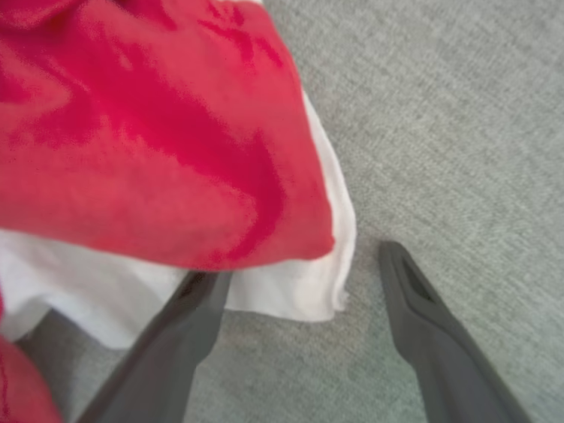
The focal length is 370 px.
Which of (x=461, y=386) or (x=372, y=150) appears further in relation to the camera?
(x=372, y=150)

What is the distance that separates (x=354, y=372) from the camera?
0.325 feet

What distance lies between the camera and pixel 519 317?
0.317 ft

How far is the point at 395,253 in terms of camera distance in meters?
0.092

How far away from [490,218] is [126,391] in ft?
0.302

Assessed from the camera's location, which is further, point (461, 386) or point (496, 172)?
point (496, 172)

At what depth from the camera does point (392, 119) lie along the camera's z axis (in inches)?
3.78

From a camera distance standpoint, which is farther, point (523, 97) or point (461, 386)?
point (523, 97)

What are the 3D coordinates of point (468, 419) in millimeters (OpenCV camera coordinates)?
(31, 35, 60)

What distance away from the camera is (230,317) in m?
0.100

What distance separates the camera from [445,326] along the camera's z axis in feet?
0.242

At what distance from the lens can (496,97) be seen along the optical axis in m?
0.095

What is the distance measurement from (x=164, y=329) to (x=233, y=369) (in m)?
0.033

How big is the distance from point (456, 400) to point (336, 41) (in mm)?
86

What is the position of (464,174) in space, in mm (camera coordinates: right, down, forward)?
(48, -10, 95)

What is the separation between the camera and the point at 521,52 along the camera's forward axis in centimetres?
9.5

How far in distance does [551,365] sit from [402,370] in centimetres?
4.1

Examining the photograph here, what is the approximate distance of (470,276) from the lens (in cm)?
9.6

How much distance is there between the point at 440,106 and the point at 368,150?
0.022 meters

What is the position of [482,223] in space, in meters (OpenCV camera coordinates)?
(0.053, 0.003, 0.095)

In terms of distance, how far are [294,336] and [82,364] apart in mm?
60
